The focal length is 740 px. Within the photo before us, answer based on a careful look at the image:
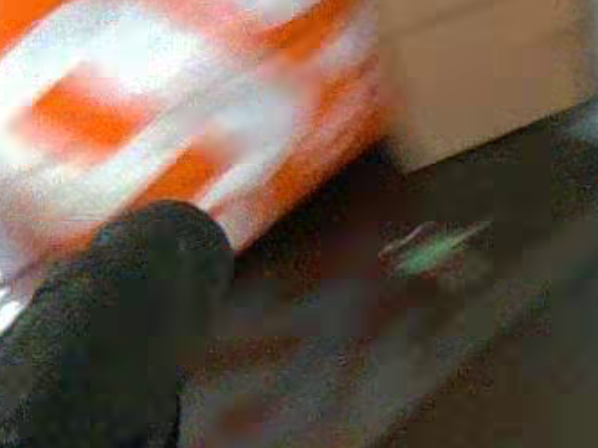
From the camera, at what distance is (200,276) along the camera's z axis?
3.80 inches

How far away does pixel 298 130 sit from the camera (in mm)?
547

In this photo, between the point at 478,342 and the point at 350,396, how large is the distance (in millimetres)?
82

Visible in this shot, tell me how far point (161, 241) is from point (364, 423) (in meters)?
0.349

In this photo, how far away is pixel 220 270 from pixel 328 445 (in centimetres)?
33.0

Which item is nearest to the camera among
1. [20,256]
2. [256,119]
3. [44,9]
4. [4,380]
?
[4,380]

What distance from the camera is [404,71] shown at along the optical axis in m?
0.555

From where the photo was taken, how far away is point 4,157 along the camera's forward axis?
1.610ft

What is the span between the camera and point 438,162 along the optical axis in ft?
1.959

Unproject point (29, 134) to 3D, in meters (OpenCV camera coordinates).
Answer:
(-0.167, -0.057, 0.477)

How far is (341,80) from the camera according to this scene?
1.830 feet

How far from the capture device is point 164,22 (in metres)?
0.473

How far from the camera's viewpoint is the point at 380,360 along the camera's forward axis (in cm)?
44.9

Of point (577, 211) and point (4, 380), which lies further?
point (577, 211)

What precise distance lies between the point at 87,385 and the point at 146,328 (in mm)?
11

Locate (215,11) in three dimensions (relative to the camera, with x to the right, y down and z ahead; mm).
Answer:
(-54, -139, 483)

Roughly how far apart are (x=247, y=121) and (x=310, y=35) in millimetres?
79

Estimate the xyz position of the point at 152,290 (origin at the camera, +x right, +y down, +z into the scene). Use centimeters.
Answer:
(-1.6, 0.7, 8.3)

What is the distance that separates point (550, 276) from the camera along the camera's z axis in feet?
1.512

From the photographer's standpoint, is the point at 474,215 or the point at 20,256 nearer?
the point at 474,215

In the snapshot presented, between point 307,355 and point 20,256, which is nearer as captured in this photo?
point 307,355

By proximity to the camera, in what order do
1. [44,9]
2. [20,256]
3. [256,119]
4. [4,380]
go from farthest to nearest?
1. [20,256]
2. [256,119]
3. [44,9]
4. [4,380]
